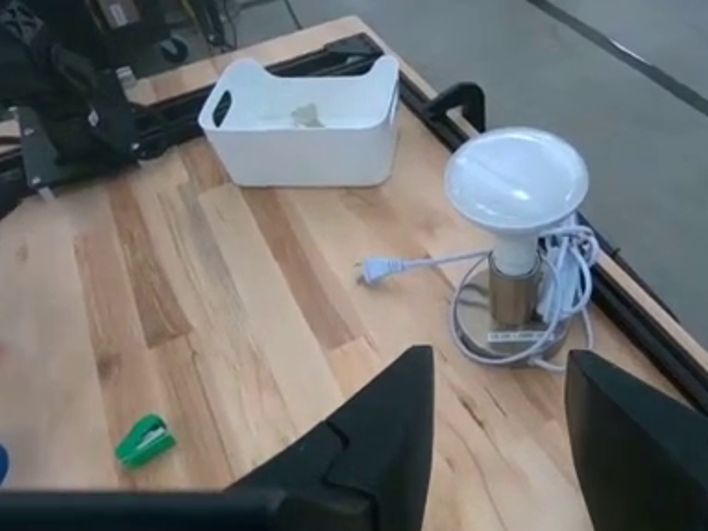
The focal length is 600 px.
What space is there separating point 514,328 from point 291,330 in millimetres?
196

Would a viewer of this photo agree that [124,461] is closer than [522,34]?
Yes

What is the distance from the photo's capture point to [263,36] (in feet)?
9.529

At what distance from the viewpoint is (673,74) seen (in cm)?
218.7

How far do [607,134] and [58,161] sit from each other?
5.923 feet

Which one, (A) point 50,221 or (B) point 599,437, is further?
(A) point 50,221

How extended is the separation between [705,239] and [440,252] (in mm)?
1395

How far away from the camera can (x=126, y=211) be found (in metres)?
0.692

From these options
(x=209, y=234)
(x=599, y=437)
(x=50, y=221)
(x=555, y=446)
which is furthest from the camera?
(x=50, y=221)

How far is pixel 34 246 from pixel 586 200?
1555mm

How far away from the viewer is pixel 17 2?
0.632 m

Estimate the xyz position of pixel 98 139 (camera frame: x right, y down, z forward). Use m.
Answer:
(-0.280, -0.140, 0.722)

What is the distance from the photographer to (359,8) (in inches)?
116.57

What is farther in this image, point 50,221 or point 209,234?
point 50,221

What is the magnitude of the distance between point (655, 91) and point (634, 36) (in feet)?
1.431

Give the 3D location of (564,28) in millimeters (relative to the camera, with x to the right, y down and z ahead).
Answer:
(928, -1044, 2551)

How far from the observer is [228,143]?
25.21 inches

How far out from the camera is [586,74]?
2281 mm

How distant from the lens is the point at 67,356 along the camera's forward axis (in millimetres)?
570

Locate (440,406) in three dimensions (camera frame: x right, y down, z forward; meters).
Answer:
(0.069, 0.110, 0.468)

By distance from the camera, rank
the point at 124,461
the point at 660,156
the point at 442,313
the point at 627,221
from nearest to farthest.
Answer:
the point at 124,461
the point at 442,313
the point at 627,221
the point at 660,156

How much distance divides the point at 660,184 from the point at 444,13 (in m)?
1.476

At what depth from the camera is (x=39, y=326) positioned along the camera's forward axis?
1.968 feet
